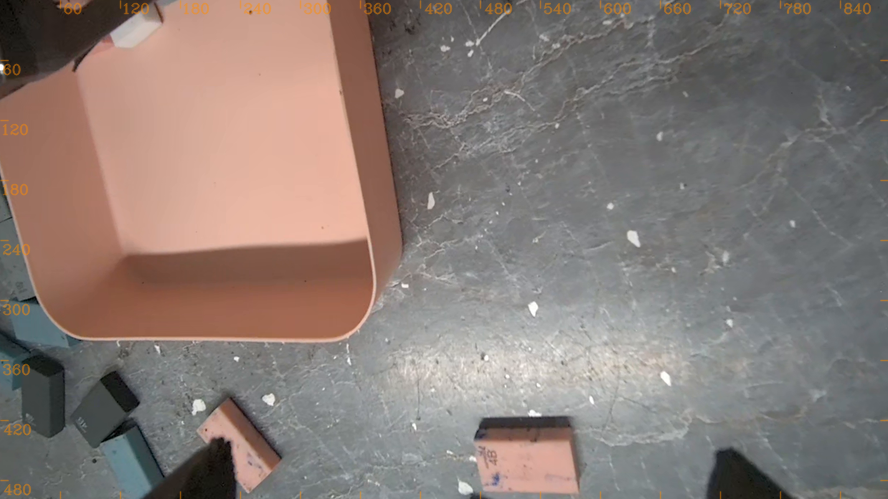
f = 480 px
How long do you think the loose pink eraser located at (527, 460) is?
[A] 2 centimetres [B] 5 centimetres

B

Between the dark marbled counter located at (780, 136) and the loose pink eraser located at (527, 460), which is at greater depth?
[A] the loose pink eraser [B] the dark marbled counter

A

